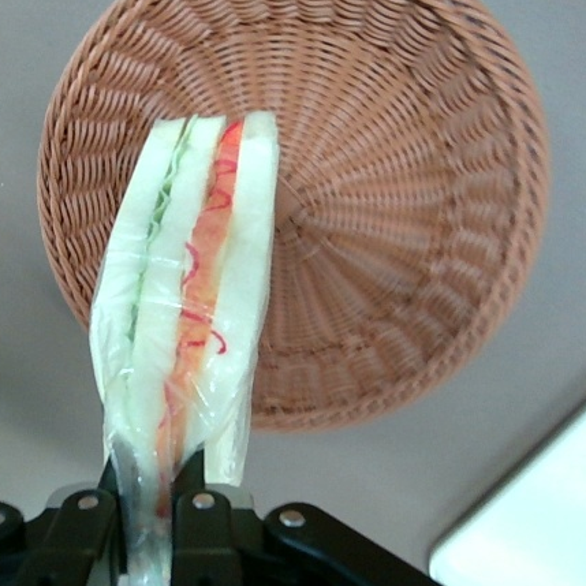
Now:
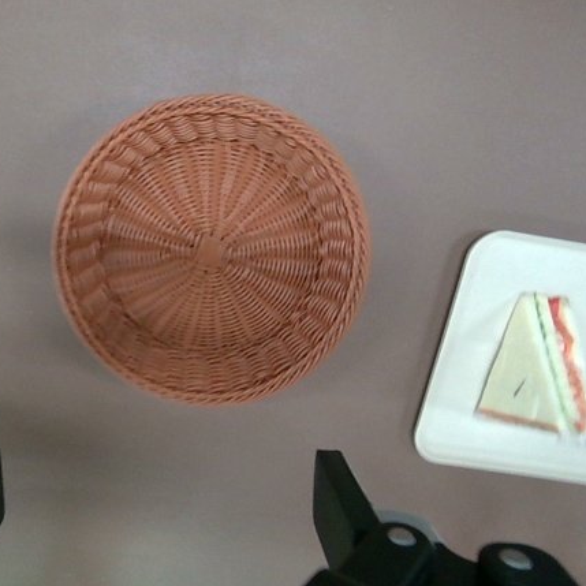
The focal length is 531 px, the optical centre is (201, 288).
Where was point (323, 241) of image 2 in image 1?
[442, 254]
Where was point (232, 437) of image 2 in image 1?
hidden
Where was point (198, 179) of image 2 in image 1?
[305, 87]
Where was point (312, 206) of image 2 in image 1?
[451, 198]
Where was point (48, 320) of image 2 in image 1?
[20, 203]
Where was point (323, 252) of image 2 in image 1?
[435, 270]
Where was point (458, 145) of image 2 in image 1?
out of view
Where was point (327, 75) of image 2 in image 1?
[577, 1]
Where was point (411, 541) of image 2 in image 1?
on the gripper
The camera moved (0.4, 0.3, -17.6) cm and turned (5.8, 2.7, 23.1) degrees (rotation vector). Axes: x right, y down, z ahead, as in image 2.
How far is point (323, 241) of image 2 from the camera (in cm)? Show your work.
Same point in image 1: (442, 254)
Lens distortion: small
With the camera's turn undone = (442, 254) rotated by (-5.8, -2.7, -23.1) degrees = (390, 222)
Disparity in x = 390 - 323 = 67 px
Pixels from centre = 390 - 201 = 189 px
Depth = (focal length * move right - pixels from centre * move ahead) / disparity = (531 * 0.4 - 189 * (-17.6)) / 67 = (212.4 - (-3326.4)) / 67 = 3538.8 / 67 = 52.8 cm
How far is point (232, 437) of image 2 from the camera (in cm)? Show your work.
Same point in image 1: hidden, so can't triangulate
Depth by eye ~ 60.0 cm
